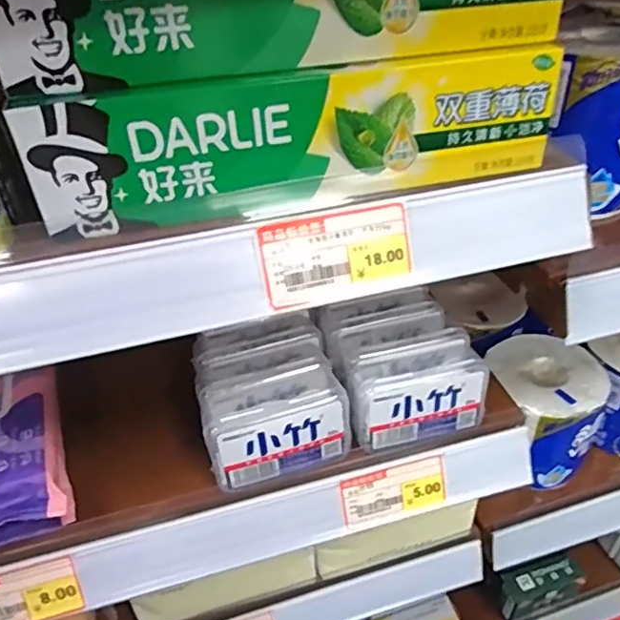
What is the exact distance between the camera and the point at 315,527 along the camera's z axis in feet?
1.181

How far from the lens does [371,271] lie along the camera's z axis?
0.271 meters

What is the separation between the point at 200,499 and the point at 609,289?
280 millimetres

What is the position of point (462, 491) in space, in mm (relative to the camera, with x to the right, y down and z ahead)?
(103, 123, 378)

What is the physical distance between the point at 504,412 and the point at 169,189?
0.263 meters

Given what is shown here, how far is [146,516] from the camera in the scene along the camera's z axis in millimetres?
339

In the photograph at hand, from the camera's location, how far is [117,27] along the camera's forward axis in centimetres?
22.5

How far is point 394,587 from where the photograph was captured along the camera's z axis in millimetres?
495

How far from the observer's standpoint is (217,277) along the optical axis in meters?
0.257

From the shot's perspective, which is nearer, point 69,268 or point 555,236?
point 69,268

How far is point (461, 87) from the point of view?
0.851 ft

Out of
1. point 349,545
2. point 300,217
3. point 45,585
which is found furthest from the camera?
point 349,545

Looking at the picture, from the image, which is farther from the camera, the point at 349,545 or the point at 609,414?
the point at 609,414

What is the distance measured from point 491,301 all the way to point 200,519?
407 mm

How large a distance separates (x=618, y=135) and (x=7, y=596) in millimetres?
461

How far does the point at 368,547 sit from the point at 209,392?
0.224m

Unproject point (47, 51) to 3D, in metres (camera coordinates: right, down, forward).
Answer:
(-0.100, -0.098, 0.226)

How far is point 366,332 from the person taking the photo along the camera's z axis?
39.4 cm

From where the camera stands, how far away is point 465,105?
10.39 inches

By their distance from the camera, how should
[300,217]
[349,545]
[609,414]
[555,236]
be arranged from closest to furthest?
[300,217]
[555,236]
[349,545]
[609,414]

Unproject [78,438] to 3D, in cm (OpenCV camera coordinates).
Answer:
(-16.1, 9.0, 40.0)

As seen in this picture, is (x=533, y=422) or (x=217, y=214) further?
(x=533, y=422)

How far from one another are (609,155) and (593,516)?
0.346 meters
